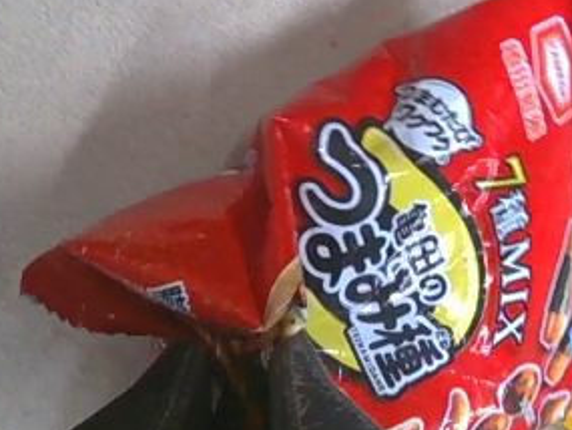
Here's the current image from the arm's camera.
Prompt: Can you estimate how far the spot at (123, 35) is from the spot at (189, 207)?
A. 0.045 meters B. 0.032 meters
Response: A.

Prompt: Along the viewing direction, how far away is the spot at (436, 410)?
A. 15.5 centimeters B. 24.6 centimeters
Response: A.

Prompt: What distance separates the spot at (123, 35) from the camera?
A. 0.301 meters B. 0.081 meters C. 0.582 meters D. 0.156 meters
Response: D.

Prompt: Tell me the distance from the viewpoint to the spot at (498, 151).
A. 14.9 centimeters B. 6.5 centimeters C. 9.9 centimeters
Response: A.

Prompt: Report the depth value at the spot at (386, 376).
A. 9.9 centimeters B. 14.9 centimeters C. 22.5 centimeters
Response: B.

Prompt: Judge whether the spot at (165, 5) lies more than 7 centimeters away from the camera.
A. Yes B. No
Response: A.

